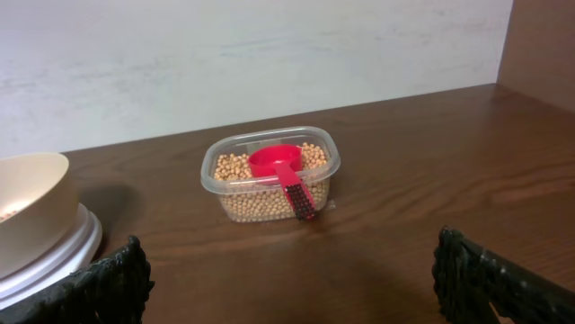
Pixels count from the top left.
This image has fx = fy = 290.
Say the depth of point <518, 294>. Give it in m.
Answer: 0.063 m
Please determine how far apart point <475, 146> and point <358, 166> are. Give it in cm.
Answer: 18.5 cm
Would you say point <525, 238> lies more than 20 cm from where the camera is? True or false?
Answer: true
